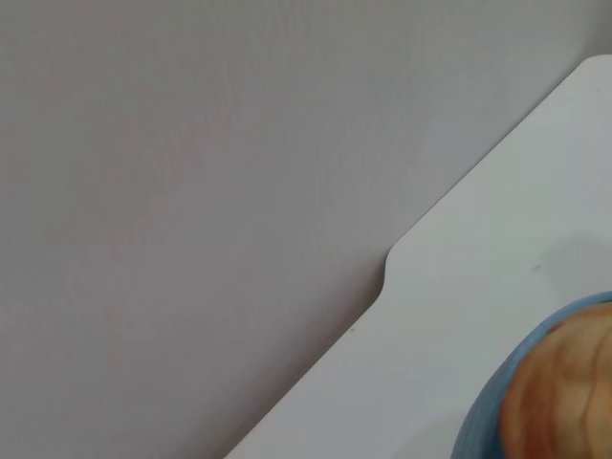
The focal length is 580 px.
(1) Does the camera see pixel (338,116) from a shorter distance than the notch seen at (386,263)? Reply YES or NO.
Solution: YES.
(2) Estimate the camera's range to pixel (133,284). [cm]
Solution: Around 28 centimetres.
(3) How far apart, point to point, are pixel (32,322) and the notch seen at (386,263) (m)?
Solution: The distance is about 0.27 metres.
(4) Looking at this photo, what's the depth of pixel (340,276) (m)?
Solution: It's 0.42 metres away.
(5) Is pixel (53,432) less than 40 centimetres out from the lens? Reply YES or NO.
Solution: YES.
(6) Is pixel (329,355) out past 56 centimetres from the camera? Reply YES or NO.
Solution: NO.
